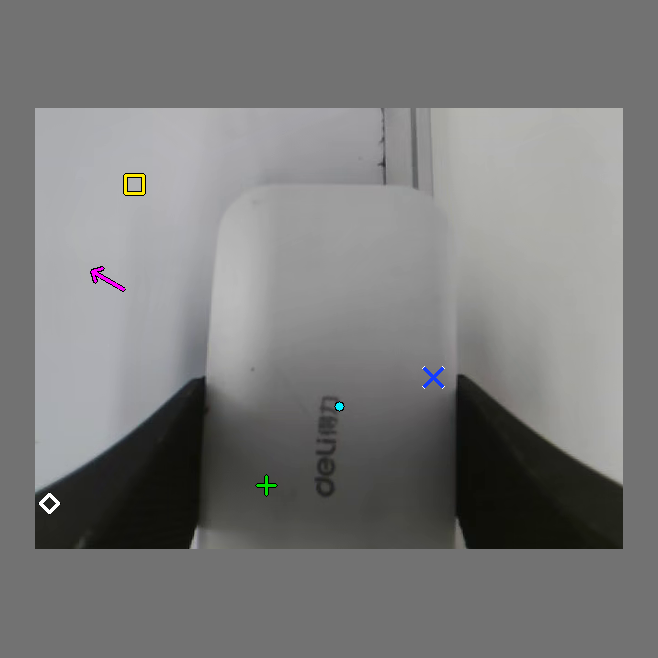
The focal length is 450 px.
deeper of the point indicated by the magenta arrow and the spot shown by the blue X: the point indicated by the magenta arrow
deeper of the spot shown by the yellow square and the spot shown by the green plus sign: the spot shown by the yellow square
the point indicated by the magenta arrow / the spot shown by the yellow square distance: 3.8 centimeters
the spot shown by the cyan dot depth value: 10.5 centimeters
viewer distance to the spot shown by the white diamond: 6.6 centimeters
